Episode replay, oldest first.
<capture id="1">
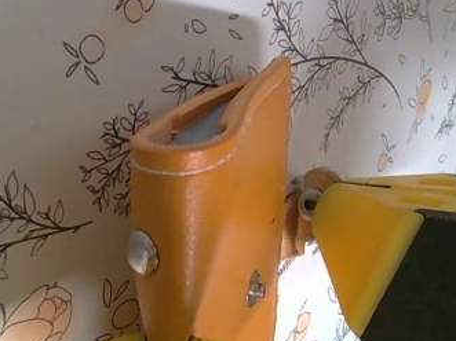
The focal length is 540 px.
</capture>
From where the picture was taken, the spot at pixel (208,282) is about 86 millimetres away.
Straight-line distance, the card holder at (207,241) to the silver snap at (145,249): 10 millimetres.
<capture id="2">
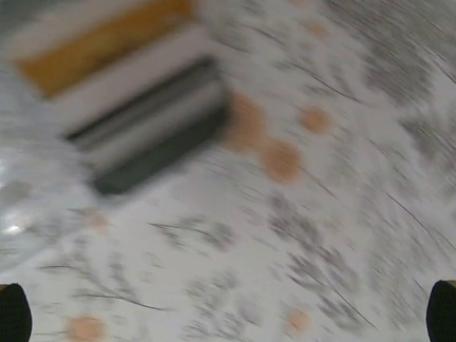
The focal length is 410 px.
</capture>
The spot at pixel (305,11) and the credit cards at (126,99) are 165 millimetres apart.
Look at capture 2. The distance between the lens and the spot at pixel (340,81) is 296 millimetres.
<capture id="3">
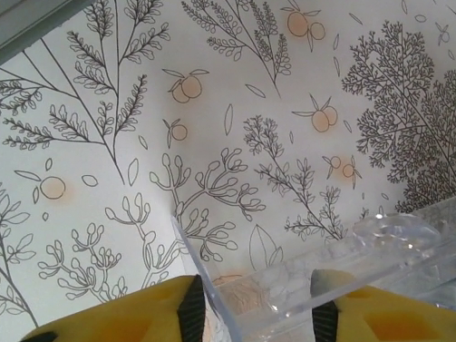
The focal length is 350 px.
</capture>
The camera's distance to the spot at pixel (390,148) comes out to 187 millimetres.
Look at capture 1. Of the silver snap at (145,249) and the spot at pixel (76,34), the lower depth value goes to the silver snap at (145,249).
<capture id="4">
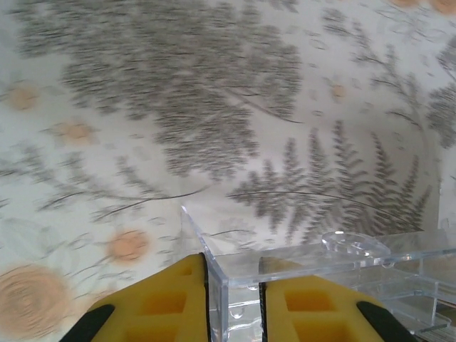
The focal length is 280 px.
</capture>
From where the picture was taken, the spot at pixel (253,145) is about 170 millimetres away.
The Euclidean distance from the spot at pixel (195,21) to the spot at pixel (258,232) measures 130 millimetres.
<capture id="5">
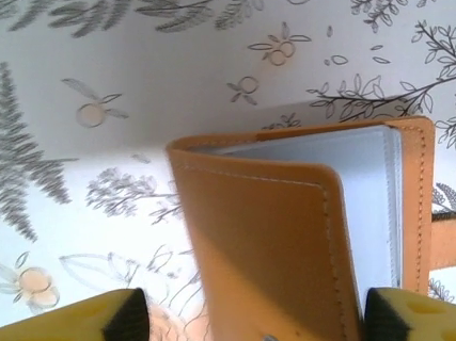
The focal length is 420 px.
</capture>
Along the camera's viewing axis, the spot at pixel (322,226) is 85 millimetres out.
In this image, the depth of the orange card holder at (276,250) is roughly 96 millimetres.
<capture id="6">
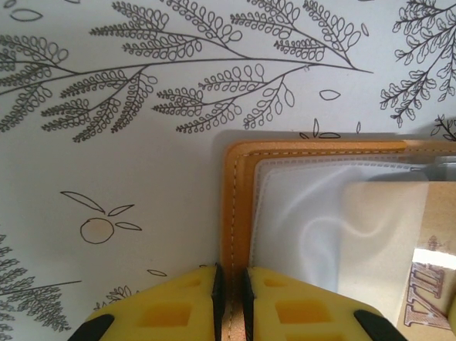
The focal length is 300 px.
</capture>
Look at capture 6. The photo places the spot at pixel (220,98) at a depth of 80 millimetres.
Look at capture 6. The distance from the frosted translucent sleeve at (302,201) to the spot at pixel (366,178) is 24 millimetres.
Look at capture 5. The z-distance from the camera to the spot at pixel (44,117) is 137 millimetres.
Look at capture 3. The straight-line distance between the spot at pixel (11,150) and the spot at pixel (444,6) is 227 millimetres.
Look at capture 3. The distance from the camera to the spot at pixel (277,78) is 166 millimetres.
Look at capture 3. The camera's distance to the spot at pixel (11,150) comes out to 140 millimetres.
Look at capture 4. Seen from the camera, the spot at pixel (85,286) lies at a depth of 150 millimetres.
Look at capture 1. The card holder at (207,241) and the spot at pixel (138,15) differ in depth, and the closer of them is the card holder at (207,241).
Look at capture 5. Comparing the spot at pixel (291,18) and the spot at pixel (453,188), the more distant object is the spot at pixel (453,188).
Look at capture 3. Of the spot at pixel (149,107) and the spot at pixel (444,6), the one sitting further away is the spot at pixel (444,6).
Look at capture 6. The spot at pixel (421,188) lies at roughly 102 millimetres from the camera.
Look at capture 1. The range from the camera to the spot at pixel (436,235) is 122 millimetres.
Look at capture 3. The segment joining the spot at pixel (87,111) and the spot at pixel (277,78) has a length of 85 millimetres.
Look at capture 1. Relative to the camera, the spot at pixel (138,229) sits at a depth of 77 millimetres.
